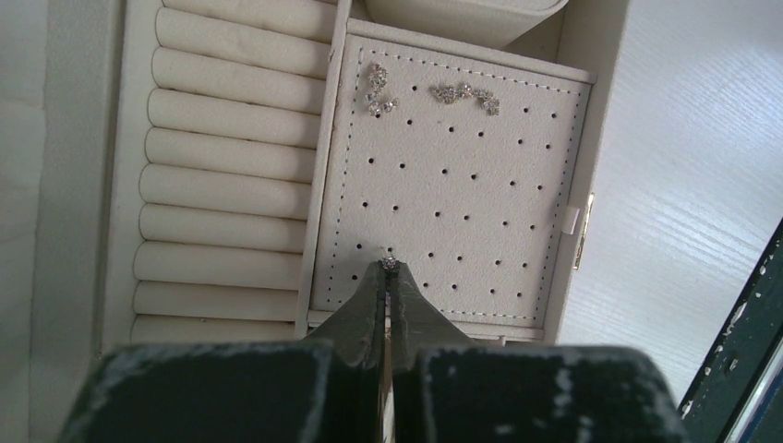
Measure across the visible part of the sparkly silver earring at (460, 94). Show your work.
True size ≈ 2.6 cm
Endpoints: (433, 87), (498, 104)
Apparent size = √((498 − 433)² + (104 − 87)²) = 67 px
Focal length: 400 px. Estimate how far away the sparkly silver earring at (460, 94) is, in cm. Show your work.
Distance from the camera = focal length × true size / apparent size = 400 × 2.6 / 67 = 15.5 cm
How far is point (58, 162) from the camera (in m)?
0.123
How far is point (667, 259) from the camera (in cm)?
26.4
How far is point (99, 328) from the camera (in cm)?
13.2
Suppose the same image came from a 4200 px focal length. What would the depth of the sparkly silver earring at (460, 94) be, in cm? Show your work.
Distance from the camera = focal length × true size / apparent size = 4200 × 2.6 / 67 = 163.0 cm
